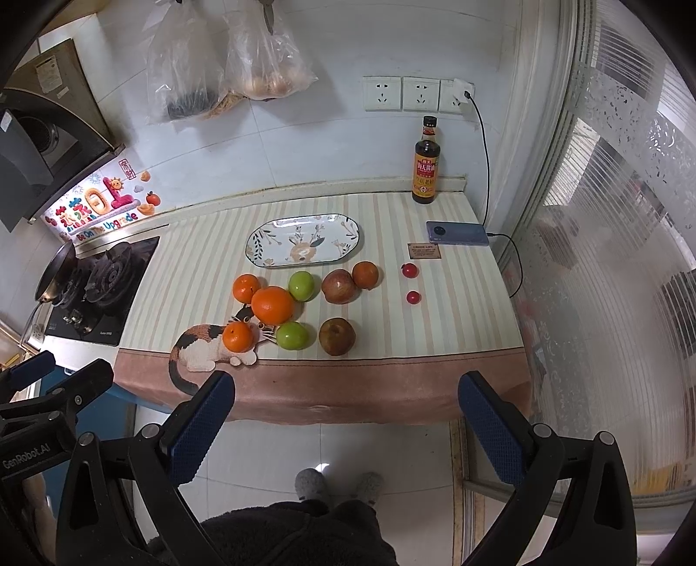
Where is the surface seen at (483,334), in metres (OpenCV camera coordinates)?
(0.274, 0.077, 0.481)

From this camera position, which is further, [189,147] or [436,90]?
[189,147]

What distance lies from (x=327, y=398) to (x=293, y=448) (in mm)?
827

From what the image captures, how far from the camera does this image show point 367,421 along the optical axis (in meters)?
0.52

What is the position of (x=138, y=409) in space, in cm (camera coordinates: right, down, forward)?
(-128.9, 70.1, 118.7)

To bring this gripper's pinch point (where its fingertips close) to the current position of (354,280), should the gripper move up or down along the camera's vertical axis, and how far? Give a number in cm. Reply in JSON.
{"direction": "up", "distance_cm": 6.8}

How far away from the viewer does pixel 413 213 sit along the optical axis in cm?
67.2

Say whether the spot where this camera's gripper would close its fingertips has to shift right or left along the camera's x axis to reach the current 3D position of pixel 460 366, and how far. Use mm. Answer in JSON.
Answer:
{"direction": "right", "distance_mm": 211}

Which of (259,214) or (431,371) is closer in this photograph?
(431,371)

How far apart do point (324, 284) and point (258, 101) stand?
1.529 ft

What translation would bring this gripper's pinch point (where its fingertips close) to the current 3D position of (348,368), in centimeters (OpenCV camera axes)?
(0.4, 9.4, 34.7)

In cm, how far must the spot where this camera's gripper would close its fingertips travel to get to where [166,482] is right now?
9.7

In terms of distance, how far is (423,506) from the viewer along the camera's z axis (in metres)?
0.87

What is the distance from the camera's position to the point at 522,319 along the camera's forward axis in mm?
605

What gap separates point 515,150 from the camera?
44.8 cm

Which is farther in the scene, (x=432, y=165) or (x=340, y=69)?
(x=432, y=165)

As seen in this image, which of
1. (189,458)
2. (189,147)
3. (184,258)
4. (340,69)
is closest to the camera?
(189,458)

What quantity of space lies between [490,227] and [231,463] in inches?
56.44

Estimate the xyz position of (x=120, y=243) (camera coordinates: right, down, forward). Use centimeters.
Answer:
(-80.9, -18.8, 69.6)

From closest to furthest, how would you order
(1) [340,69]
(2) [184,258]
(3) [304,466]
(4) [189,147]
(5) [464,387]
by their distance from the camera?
(5) [464,387] < (1) [340,69] < (4) [189,147] < (2) [184,258] < (3) [304,466]

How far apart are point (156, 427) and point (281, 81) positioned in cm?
54.9

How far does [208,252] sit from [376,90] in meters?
0.60

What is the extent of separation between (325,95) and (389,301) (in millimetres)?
490

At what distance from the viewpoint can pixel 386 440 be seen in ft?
3.48

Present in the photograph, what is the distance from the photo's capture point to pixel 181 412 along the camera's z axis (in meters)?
0.07

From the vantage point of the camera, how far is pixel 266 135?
1.875ft

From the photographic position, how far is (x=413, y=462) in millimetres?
992
